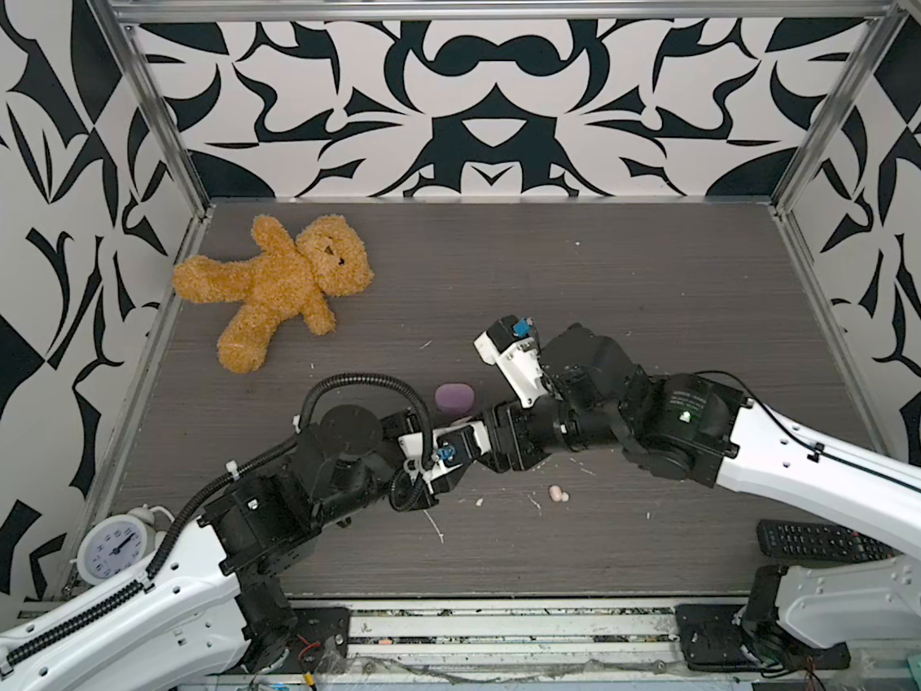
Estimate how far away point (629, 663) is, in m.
0.748
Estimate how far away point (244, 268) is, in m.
1.001
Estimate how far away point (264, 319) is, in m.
0.991
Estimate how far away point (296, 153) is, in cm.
119.6
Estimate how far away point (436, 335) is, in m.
1.044
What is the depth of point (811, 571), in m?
0.637
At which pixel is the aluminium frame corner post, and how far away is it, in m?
(892, 21), 0.960 m
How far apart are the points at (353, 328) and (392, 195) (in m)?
0.340
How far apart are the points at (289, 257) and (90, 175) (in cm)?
31.1
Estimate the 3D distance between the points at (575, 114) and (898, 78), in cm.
52.8
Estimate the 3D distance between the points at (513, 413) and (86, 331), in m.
0.696
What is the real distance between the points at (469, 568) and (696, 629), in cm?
28.9
